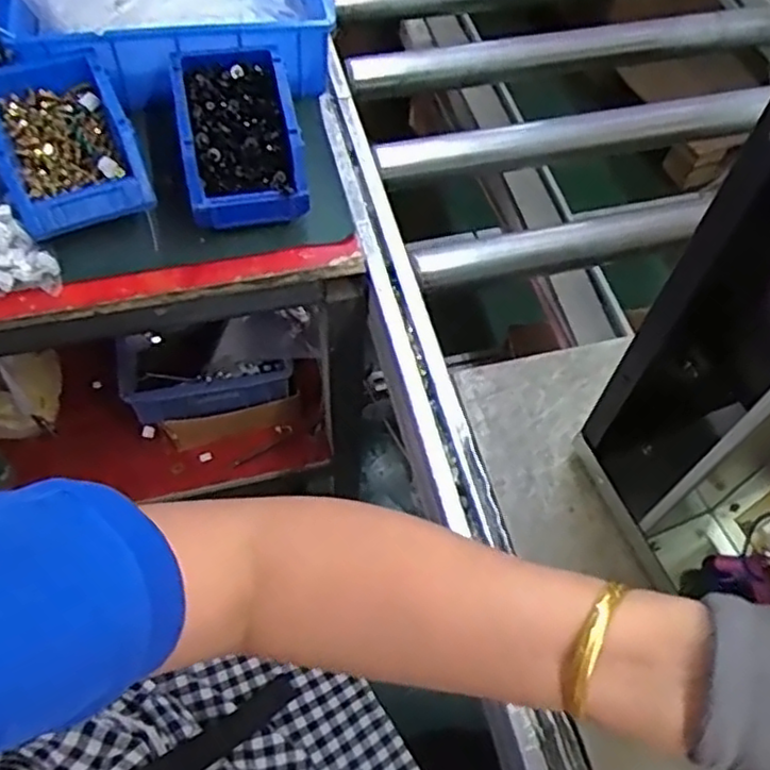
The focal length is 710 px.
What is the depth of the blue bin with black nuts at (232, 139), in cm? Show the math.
Endpoints: (228, 51), (252, 227)
Real span ~ 15.8 cm
Apparent span = sqrt((252 - 228)**2 + (227 - 51)**2) = 178 px
Distance from the camera = focal length * real span / apparent span = 710 * 15.8 / 178 = 63.0 cm
